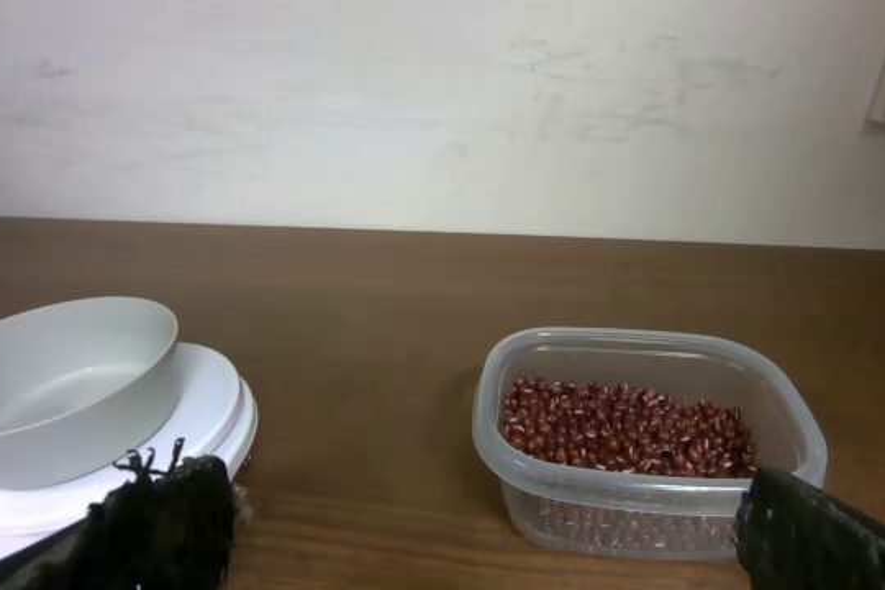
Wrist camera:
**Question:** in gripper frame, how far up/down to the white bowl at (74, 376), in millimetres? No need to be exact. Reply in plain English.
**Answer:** Move 108 mm down.

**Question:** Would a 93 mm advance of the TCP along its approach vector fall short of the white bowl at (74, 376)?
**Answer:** yes

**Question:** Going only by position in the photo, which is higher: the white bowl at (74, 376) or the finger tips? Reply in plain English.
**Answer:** In the photo, the white bowl at (74, 376) appears higher than the finger tips.

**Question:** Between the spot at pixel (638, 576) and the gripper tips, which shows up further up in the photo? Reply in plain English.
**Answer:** In the photo, the gripper tips appear further up.

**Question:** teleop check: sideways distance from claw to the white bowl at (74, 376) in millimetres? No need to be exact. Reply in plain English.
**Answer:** It comes to 258 mm left.

